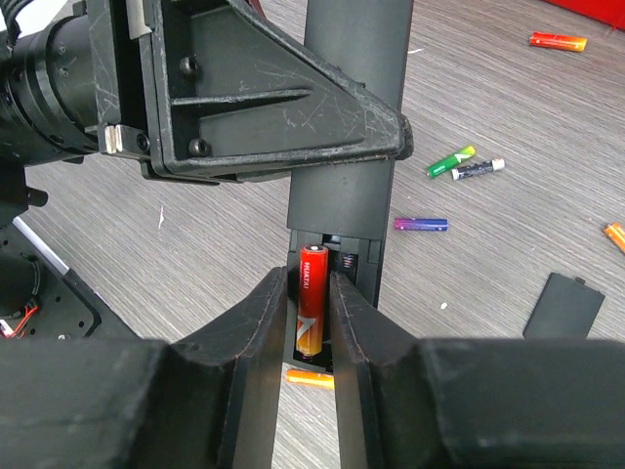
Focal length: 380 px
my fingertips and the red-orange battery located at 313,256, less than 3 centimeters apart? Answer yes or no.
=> yes
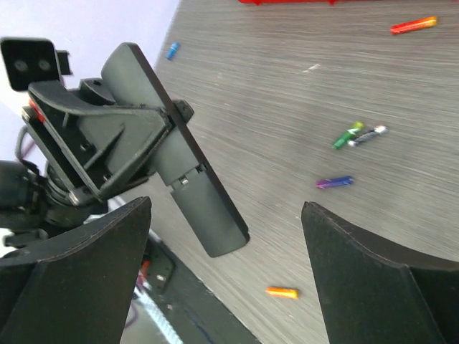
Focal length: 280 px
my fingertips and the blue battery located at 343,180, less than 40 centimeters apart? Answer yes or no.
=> yes
